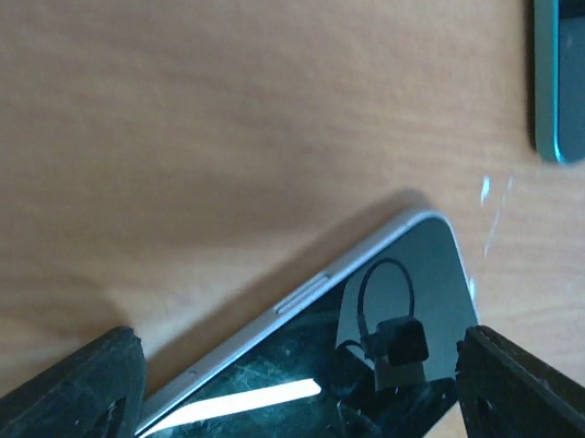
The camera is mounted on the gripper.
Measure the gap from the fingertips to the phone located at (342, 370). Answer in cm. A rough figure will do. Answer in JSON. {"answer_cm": 3}
